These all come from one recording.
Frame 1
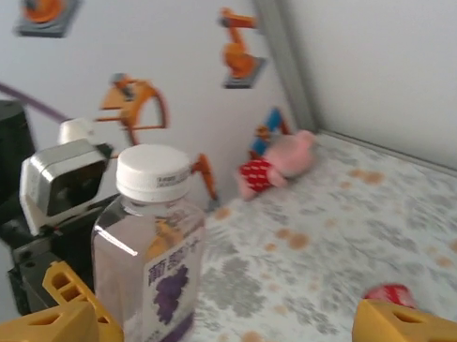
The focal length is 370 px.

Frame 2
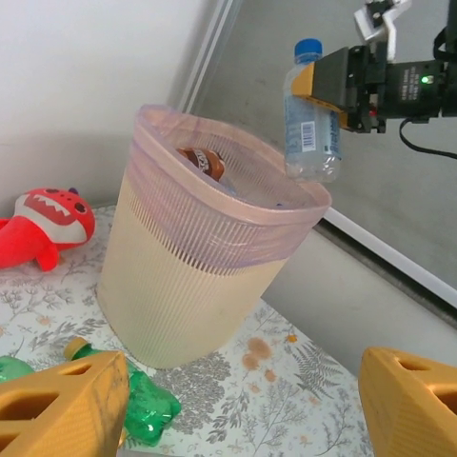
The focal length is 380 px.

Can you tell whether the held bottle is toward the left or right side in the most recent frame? Right.
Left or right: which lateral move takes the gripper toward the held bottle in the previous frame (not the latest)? Left.
